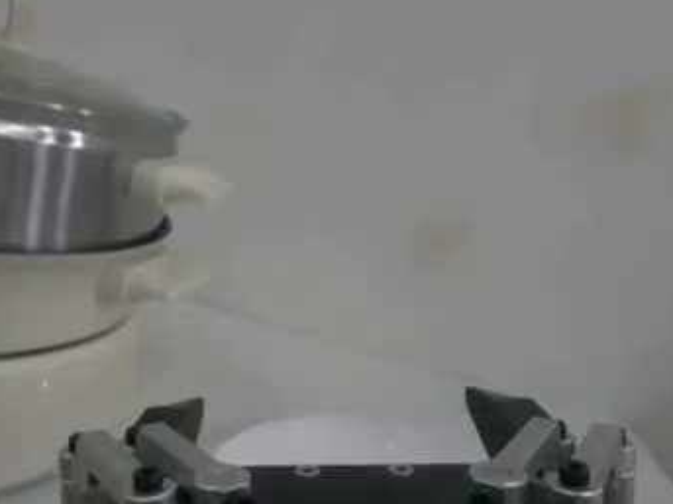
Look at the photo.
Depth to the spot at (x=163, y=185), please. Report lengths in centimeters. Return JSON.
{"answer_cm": 35.2}
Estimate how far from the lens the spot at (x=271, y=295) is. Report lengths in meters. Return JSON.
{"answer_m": 0.745}
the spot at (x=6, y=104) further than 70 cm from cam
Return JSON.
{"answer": false}
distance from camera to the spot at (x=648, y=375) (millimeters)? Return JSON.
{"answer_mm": 731}
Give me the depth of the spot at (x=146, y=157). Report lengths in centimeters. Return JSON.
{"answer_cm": 36.1}
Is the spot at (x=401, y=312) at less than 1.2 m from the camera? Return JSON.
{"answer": true}
